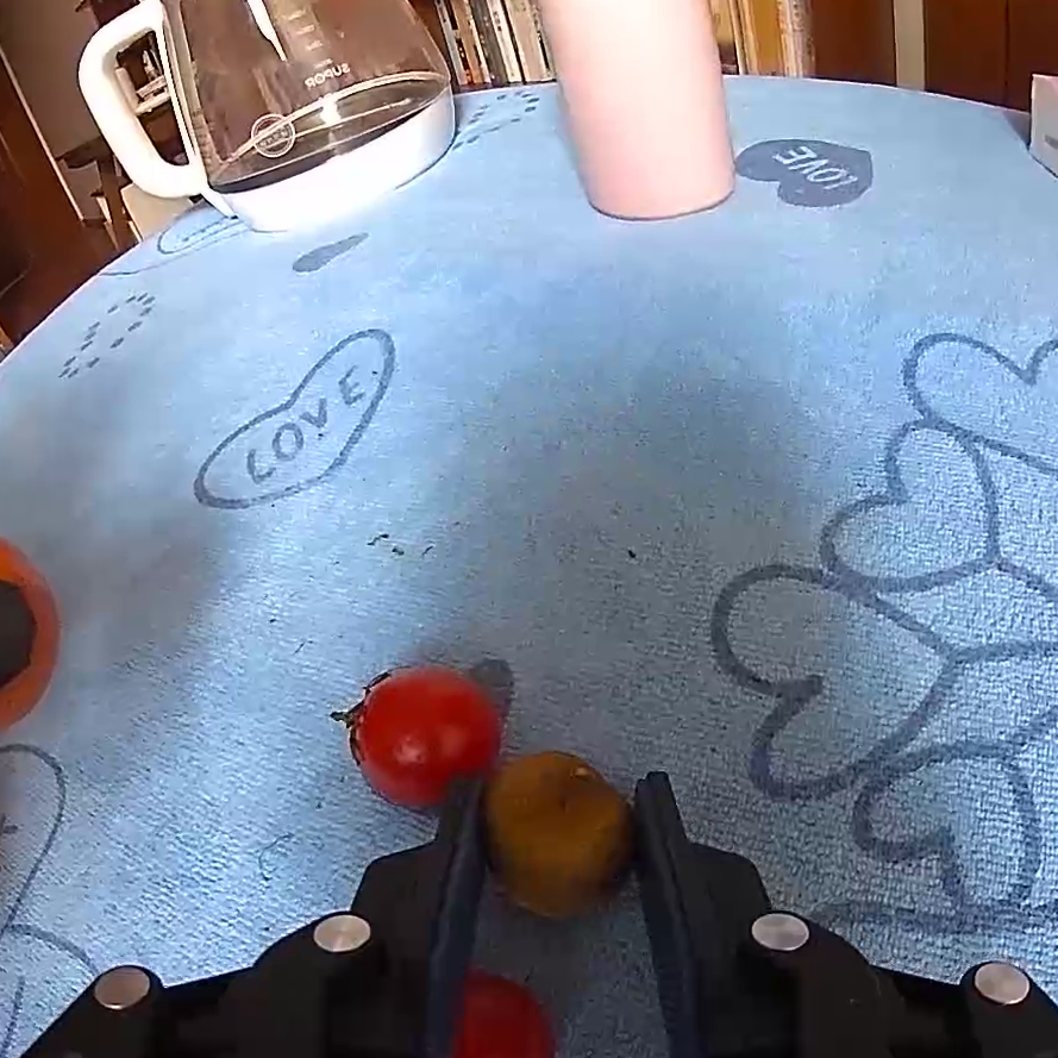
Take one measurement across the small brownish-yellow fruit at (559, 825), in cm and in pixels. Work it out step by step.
Actual span ≈ 2.8 cm
Edges: (553, 751), (567, 917)
Apparent span = √((567 - 553)² + (917 - 751)²) = 167 px
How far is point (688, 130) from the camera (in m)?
0.225
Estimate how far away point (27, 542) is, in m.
0.225
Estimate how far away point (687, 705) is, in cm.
14.0
